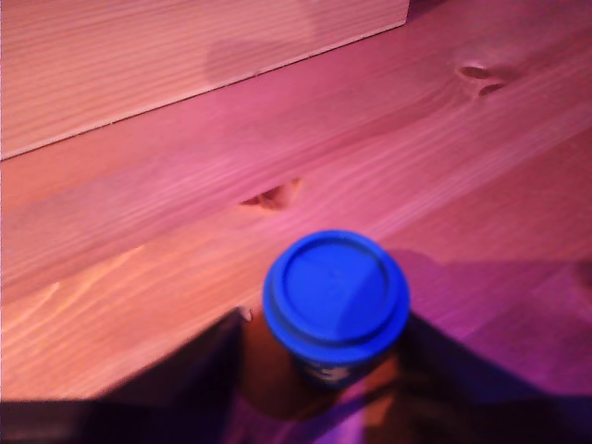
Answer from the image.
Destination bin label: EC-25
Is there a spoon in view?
No, there isn't.
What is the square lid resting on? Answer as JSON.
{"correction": "the lid is round, not square", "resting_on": "a small container"}
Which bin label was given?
The destination bin label is EC-25.
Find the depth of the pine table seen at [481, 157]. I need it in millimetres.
184mm
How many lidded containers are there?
Just one.
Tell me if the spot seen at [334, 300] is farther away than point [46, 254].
No
